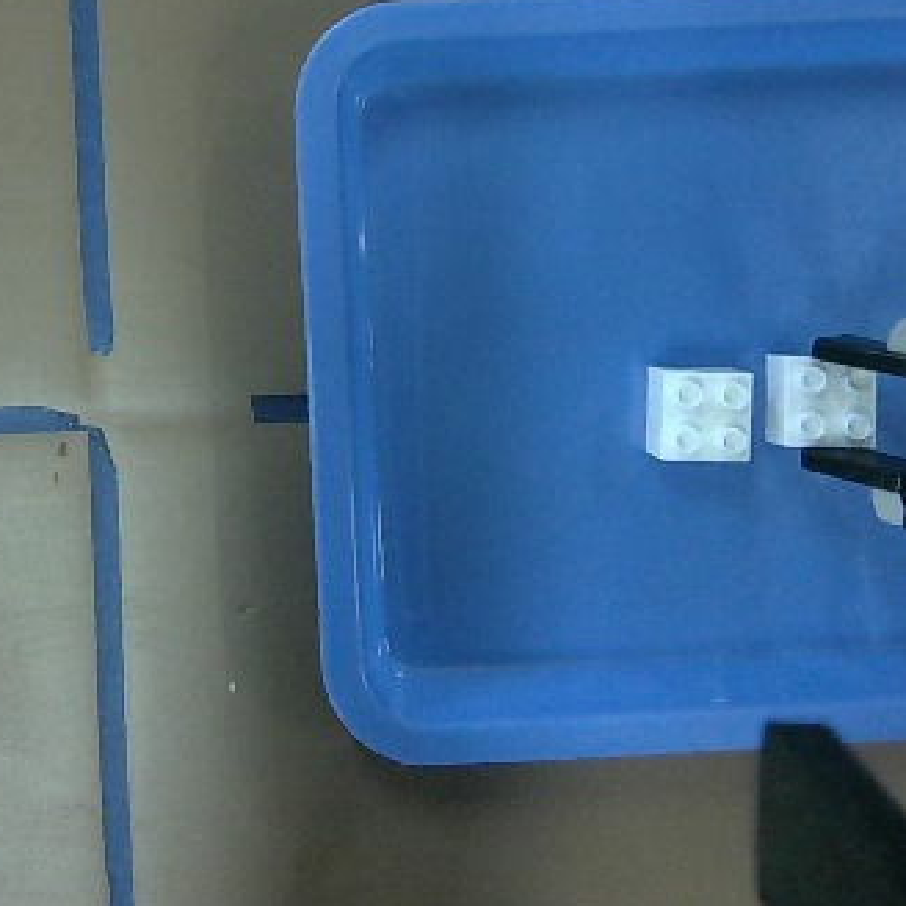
* **planar end effector move to the tray located at (x=564, y=191):** 9.5 cm right and 5.6 cm up
* **the block located at (x=700, y=404) left-right offset from the fingertips:** 13.8 cm right
* **fingertips to the block located at (x=700, y=404) along approach axis:** 29.3 cm
